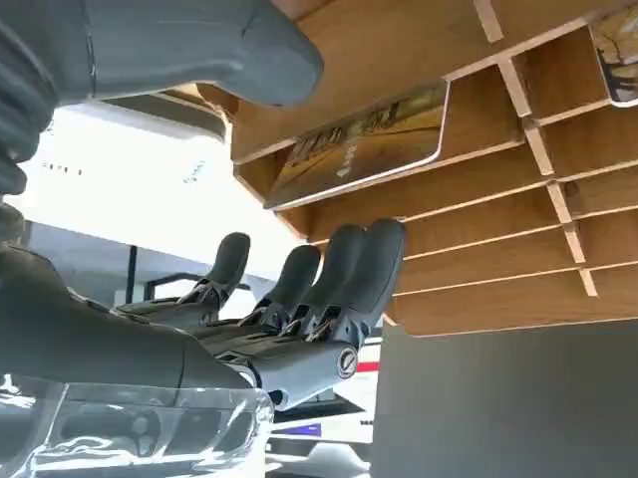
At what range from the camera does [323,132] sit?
0.143 meters

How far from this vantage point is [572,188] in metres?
0.155

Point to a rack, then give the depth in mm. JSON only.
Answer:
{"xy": [492, 270], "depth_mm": 189}

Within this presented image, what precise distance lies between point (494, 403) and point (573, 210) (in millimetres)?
184

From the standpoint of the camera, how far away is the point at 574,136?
14.1cm

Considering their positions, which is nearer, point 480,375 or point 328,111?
point 328,111

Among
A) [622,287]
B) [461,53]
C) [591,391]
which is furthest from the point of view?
[591,391]

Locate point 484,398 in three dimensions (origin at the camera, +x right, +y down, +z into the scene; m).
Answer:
(0.114, 0.110, 0.294)

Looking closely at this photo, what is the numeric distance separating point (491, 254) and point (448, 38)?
10.3 centimetres

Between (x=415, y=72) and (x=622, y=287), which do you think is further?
(x=622, y=287)

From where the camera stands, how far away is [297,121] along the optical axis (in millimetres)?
149

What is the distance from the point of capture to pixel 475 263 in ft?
0.637

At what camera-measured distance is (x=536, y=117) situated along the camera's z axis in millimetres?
127

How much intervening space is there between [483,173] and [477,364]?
0.198 m

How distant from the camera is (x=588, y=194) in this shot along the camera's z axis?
15.2 centimetres

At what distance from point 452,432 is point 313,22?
0.269 meters

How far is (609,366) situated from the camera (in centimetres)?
26.5

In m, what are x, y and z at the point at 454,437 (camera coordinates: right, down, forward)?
(0.092, 0.135, 0.291)
